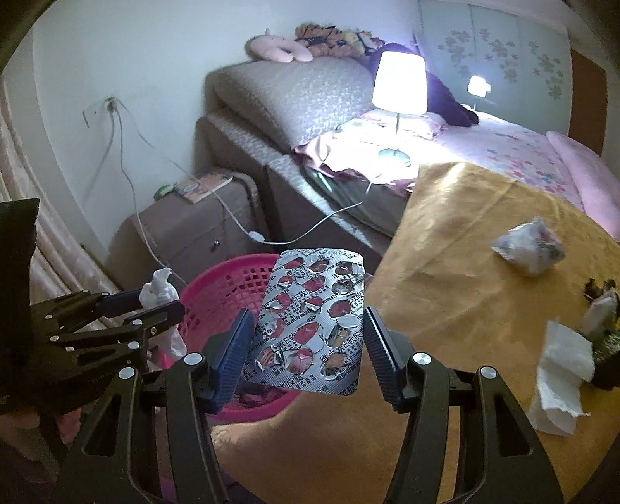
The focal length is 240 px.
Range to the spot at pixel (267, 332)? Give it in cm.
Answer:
11.2 centimetres.
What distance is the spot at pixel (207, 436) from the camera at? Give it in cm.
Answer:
4.7 centimetres.
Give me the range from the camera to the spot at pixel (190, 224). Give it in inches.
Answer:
28.1 inches.
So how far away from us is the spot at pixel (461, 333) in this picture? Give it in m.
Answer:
0.135 metres.
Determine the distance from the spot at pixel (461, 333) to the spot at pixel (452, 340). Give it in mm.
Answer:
10 millimetres.
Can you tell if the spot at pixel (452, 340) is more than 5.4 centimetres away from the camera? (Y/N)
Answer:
Y.
